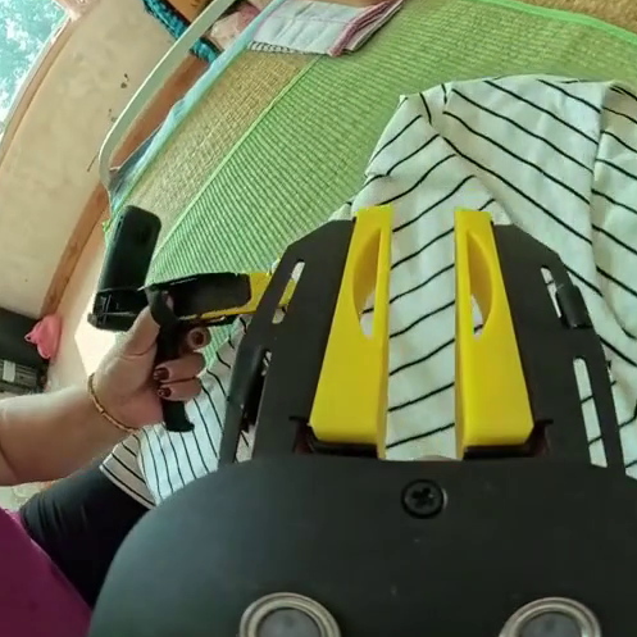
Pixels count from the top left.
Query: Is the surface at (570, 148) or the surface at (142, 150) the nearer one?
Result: The surface at (570, 148)
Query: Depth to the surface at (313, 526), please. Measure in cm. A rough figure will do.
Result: 5 cm
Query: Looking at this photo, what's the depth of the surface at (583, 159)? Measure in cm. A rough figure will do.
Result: 21 cm
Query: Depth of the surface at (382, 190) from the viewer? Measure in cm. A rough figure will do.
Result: 33 cm
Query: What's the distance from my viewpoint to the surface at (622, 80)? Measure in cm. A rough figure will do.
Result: 19 cm
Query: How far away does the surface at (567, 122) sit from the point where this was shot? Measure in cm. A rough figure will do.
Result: 22 cm
